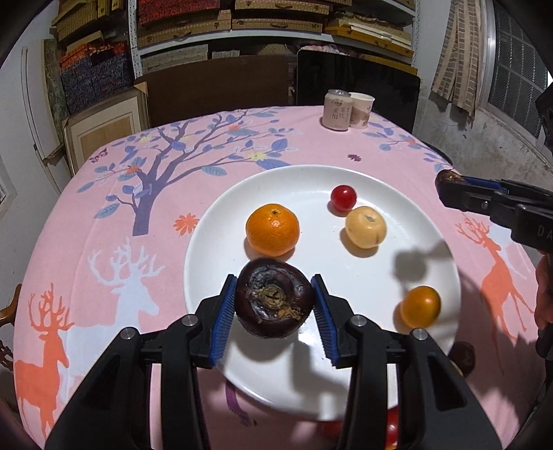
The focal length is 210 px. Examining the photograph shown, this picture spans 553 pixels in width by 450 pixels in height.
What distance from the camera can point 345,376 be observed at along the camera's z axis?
4.86 inches

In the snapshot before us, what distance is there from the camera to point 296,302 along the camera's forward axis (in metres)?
0.10

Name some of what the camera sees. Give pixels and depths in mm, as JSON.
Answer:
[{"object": "cherry tomato", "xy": [343, 197], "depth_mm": 222}, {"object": "small orange fruit", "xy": [421, 306], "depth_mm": 126}, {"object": "pale fruit", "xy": [365, 227], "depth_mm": 182}, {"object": "white plate", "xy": [377, 270], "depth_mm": 188}, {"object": "table", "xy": [114, 215], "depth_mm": 237}]

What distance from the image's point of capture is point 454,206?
0.11m

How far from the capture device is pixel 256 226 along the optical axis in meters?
0.17

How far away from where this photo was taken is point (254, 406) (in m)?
0.11

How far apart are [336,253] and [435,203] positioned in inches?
8.87

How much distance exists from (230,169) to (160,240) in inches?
6.07

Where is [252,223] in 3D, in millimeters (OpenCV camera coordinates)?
(-17, -4, 177)

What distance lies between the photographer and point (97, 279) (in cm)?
17.0

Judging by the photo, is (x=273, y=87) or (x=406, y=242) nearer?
(x=406, y=242)

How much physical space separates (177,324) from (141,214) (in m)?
0.22

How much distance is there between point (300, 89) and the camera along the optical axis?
3.350 feet

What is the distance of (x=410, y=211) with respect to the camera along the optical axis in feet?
0.70

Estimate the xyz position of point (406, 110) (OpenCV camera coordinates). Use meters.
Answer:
(1.019, -0.896, 1.209)

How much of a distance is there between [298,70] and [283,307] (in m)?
1.24

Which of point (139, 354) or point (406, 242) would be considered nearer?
point (139, 354)

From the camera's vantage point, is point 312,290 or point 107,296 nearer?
point 312,290
